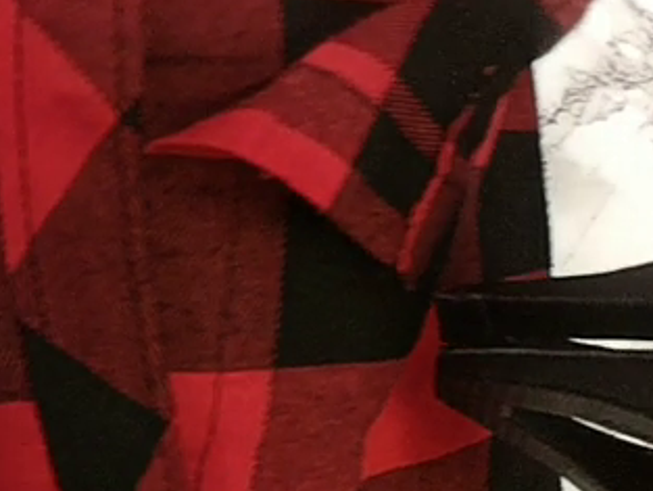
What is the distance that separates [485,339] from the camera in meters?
0.155

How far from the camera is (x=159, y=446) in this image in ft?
0.396

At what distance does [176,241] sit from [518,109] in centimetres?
11.2

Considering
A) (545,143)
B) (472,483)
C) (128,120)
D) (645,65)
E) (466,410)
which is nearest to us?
(128,120)

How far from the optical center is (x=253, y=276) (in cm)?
12.9

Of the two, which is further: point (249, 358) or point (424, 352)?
point (424, 352)

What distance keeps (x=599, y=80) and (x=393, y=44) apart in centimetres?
15.9

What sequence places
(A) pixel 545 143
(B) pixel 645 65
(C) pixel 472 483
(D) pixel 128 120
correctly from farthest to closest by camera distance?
(B) pixel 645 65, (A) pixel 545 143, (C) pixel 472 483, (D) pixel 128 120

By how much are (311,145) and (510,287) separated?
0.177ft

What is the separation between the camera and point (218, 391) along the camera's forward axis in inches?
4.99

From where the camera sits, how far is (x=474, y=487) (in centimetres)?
17.9

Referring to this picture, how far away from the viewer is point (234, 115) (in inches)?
4.49

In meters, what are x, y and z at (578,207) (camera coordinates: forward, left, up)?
(0.243, -0.091, 0.014)

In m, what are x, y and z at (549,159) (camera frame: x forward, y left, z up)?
(0.234, -0.077, 0.029)

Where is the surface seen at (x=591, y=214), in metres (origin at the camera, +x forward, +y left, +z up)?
(0.247, -0.097, 0.012)

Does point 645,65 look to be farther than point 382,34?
Yes

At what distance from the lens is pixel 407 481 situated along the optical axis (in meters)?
0.168

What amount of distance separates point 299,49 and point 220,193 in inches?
1.26

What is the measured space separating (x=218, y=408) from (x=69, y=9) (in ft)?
0.248

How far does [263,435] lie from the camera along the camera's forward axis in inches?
5.28

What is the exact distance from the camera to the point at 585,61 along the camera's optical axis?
0.251 m

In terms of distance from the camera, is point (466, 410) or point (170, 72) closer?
point (170, 72)

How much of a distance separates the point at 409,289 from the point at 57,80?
8.0 cm
